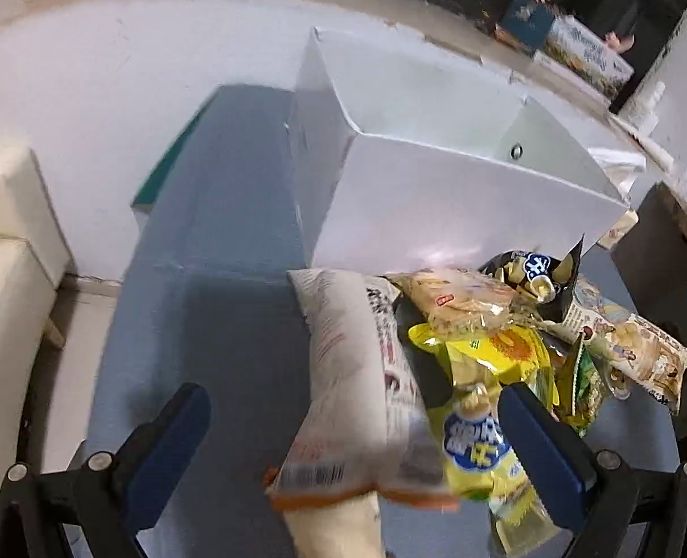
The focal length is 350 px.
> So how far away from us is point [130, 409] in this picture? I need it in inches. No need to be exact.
6 in.
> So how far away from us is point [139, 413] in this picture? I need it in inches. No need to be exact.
6 in.
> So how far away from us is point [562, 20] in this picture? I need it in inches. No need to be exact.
20 in.
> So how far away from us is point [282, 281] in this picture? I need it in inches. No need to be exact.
10 in.
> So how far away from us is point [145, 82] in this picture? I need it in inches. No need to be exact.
15 in.
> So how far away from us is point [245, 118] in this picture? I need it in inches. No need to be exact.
14 in.
